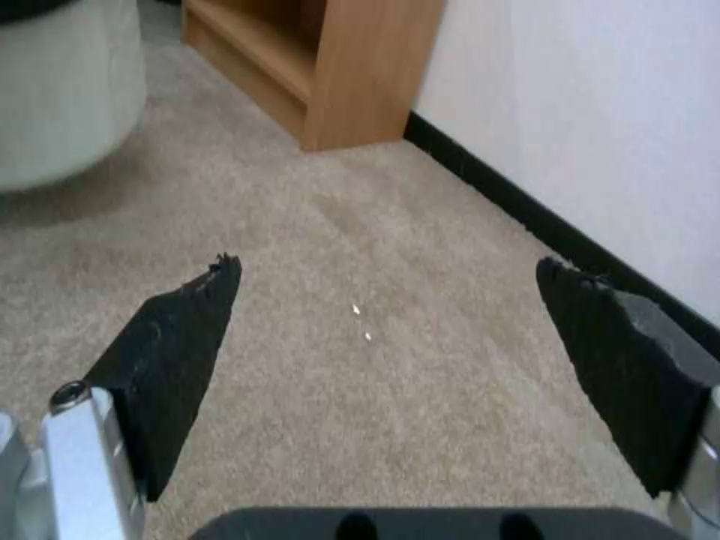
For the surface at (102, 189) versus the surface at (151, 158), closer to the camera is the surface at (102, 189).
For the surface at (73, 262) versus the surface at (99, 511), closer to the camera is the surface at (99, 511).
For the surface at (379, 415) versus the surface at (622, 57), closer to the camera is the surface at (379, 415).
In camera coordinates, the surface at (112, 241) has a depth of 338 mm.
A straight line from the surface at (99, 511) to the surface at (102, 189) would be 410 mm long.
